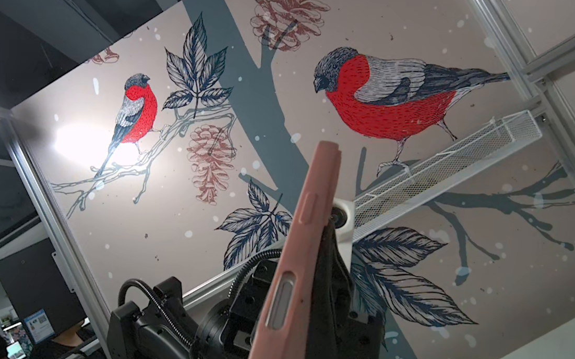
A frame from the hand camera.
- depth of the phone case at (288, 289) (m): 0.12
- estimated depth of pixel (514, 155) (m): 0.78
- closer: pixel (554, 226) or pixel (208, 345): pixel (208, 345)
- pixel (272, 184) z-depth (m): 0.78
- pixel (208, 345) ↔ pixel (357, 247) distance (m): 0.52
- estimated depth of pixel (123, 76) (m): 0.79
